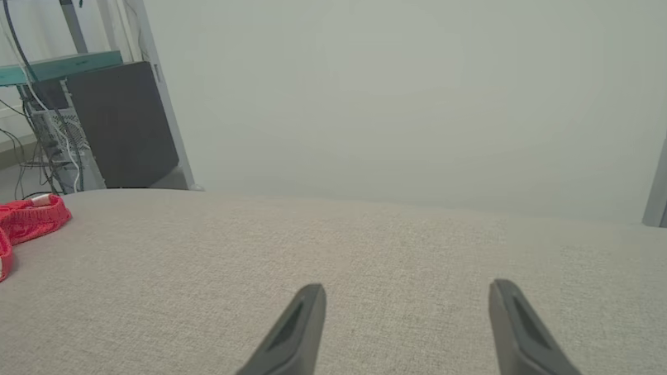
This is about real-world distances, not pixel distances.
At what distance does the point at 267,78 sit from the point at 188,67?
0.177m

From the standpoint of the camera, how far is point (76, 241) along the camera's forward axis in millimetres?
486

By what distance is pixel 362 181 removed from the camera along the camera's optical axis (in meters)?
0.830

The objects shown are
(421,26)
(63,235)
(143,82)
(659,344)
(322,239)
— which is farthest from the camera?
(143,82)

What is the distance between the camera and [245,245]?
0.421 meters

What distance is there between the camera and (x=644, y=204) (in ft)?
2.069

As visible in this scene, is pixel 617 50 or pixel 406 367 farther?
pixel 617 50

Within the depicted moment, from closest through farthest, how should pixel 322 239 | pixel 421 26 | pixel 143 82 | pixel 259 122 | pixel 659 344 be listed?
pixel 659 344
pixel 322 239
pixel 421 26
pixel 259 122
pixel 143 82

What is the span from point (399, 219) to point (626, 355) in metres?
0.256

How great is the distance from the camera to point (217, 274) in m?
0.373

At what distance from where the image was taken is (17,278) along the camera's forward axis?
0.420m

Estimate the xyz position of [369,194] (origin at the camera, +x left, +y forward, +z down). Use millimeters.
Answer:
(-73, 835, 15)

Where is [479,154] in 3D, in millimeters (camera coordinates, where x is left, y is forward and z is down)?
(-263, 717, -61)

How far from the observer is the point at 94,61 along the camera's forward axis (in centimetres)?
130.4

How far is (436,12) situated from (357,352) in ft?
1.910

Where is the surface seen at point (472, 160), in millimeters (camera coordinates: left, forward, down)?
(-252, 727, -50)

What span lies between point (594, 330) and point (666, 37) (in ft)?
1.761

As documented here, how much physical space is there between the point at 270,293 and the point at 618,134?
61.0 centimetres

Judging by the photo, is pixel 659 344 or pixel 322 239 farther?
pixel 322 239

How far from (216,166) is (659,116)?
2.827 ft

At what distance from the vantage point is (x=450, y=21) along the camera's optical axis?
66.2 cm

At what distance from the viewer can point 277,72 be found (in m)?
0.818
